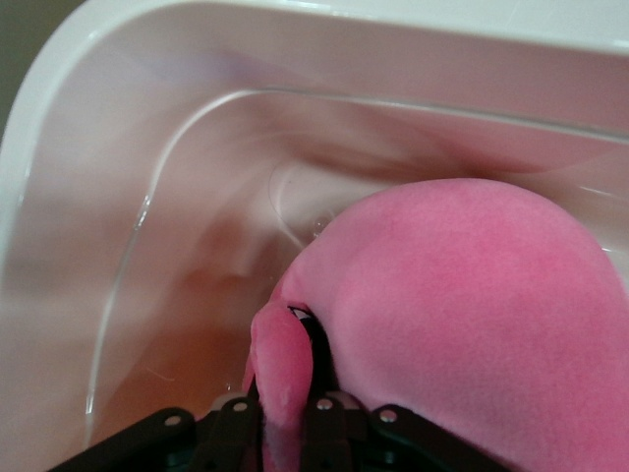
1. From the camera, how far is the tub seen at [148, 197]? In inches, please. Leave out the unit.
5.8
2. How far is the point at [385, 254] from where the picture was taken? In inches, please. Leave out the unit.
5.6
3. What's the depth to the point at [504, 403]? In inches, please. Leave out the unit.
4.4
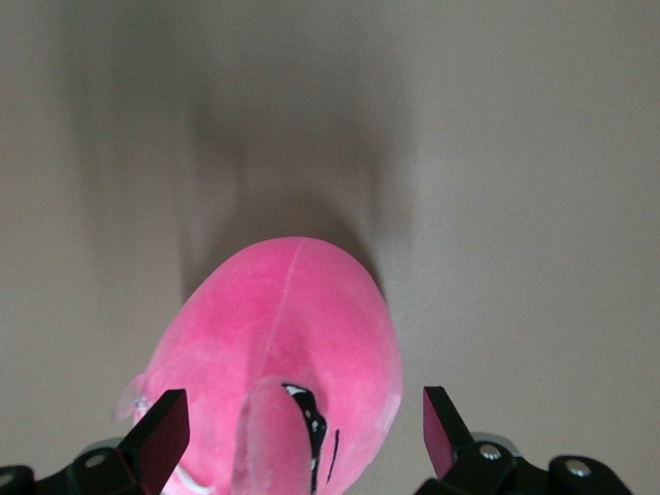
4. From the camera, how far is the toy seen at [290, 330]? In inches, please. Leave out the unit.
7.7
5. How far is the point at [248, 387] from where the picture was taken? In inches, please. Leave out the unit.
7.0
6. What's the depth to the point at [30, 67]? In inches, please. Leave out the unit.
11.8
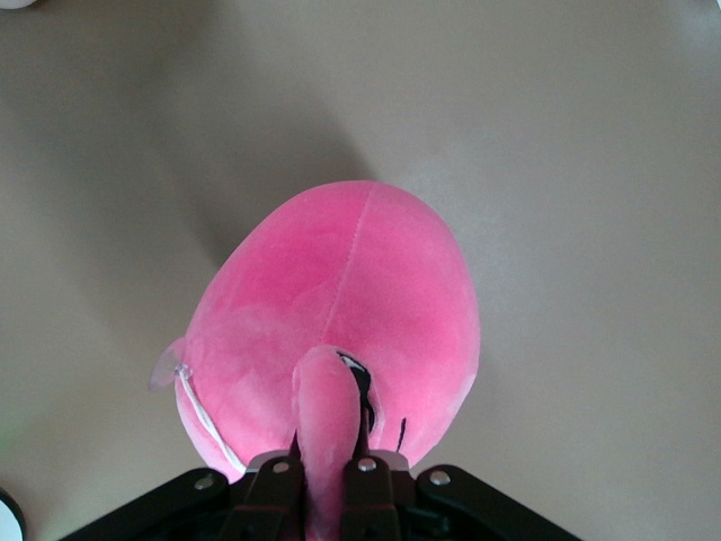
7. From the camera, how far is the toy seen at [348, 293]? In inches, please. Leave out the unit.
7.3
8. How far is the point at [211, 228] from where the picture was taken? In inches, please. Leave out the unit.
18.5
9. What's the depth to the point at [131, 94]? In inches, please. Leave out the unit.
17.5
